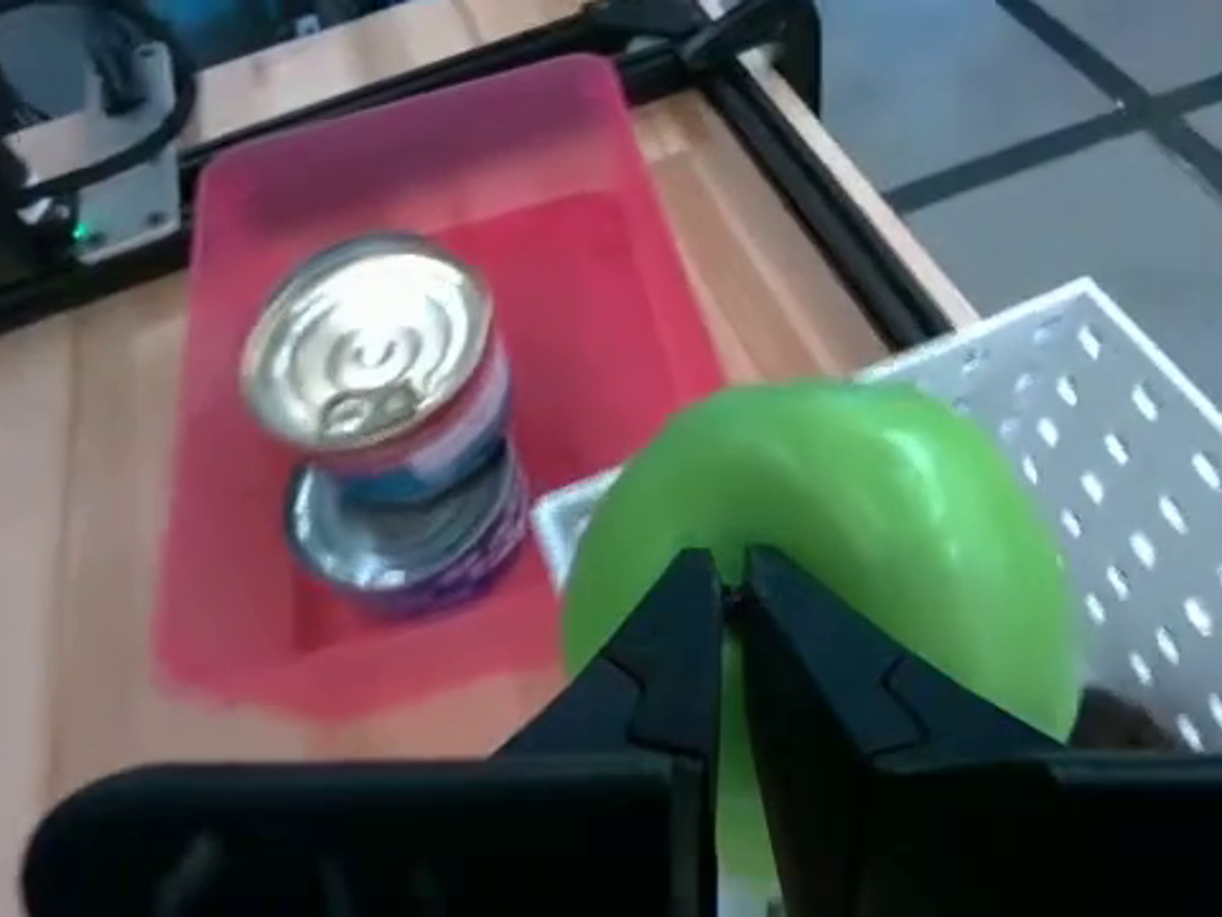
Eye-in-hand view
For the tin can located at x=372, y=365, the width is ninety-five millimetres.
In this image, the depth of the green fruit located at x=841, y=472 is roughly one hundred ten millimetres.
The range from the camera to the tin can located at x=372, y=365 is two hundred sixty-nine millimetres.
